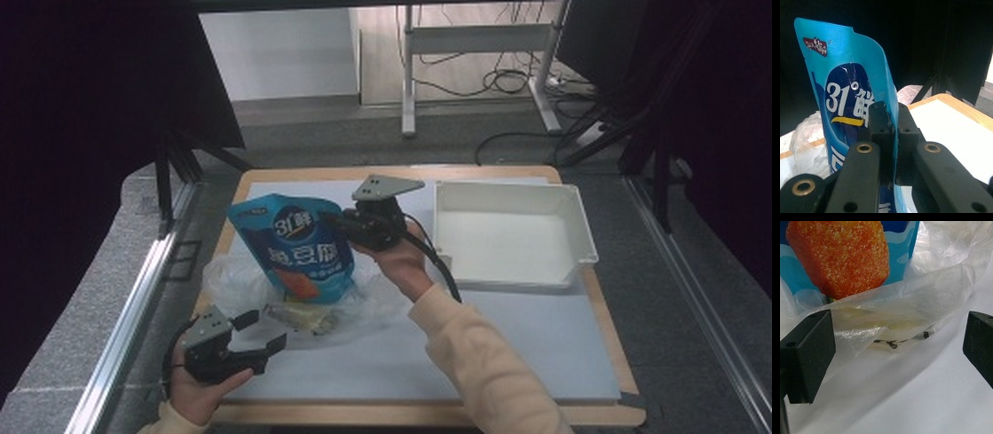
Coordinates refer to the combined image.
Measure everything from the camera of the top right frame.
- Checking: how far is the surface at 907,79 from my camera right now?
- About 153.9cm.
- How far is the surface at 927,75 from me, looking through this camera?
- About 152.5cm.
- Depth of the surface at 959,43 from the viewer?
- About 127.7cm.
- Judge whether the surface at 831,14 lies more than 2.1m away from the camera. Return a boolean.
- False
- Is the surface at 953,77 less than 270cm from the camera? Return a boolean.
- True
